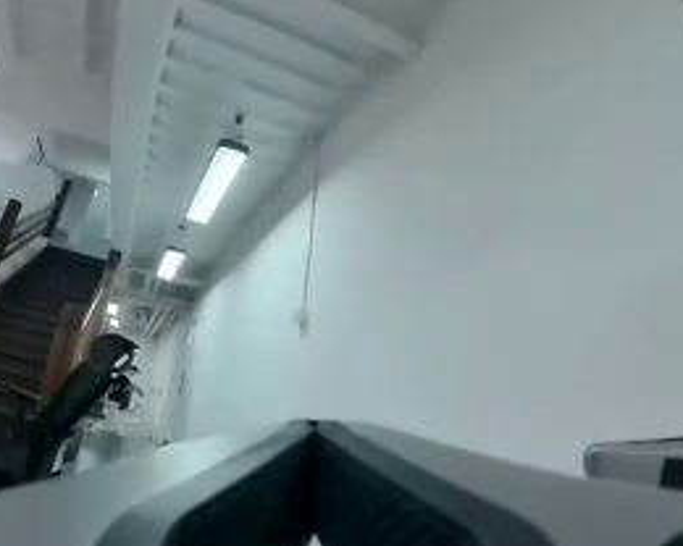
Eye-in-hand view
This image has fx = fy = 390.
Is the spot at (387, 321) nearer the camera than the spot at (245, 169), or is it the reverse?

the spot at (387, 321)

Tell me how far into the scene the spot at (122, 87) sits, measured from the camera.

1.89 m

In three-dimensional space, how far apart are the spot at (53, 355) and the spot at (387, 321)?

2.05 m

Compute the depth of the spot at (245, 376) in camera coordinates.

2.72 m

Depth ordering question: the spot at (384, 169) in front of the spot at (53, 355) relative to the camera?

yes

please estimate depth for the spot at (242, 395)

2.72 m

